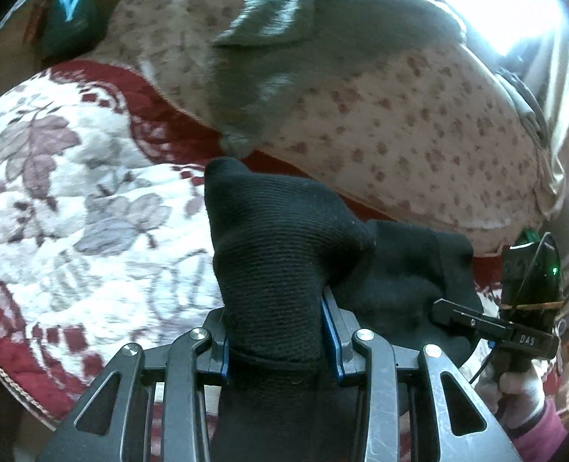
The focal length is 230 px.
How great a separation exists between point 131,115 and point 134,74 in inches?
4.86

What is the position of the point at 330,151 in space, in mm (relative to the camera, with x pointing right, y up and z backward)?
(90, 157, -434)

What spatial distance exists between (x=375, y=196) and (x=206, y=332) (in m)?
0.464

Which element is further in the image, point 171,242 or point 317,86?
point 317,86

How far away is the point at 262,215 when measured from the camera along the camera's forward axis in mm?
86

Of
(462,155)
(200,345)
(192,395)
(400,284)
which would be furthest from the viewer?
(462,155)

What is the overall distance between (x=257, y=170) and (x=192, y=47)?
322mm

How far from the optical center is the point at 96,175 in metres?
0.236

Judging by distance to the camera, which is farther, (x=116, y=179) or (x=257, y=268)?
(x=116, y=179)

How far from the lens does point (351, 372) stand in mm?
65

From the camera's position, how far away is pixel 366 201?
0.473m

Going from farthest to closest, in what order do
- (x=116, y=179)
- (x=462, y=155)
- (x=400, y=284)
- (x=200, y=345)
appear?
1. (x=462, y=155)
2. (x=116, y=179)
3. (x=400, y=284)
4. (x=200, y=345)

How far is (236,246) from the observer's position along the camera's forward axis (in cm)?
8.5

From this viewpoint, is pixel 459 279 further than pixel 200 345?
Yes

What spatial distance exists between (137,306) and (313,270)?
174 mm

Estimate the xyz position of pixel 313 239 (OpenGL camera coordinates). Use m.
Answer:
(0.011, -0.003, -0.090)

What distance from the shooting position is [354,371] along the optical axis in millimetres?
65

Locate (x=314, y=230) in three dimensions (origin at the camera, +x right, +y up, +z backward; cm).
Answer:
(1.2, 0.0, -9.0)

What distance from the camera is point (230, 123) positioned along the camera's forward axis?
387 millimetres

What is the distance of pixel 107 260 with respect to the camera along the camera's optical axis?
0.188 m

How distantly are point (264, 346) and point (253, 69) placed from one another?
0.442m

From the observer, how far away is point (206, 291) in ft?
0.685

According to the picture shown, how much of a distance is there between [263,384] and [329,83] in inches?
19.25
